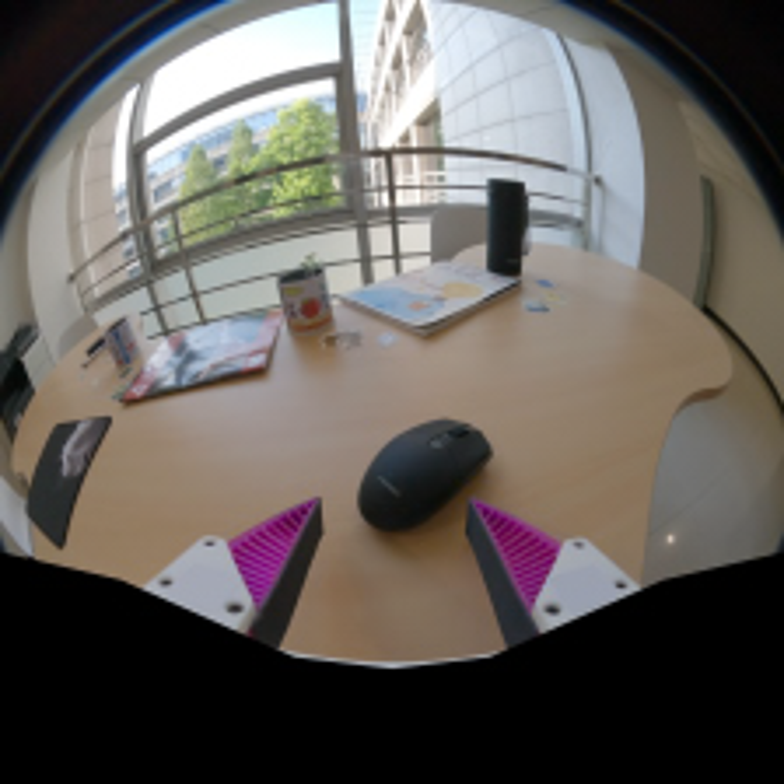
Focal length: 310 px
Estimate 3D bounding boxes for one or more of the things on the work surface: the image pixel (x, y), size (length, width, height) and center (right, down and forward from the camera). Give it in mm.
1. black computer mouse: [411, 477]; [101, 51, 36]; [23, 59, 211] mm

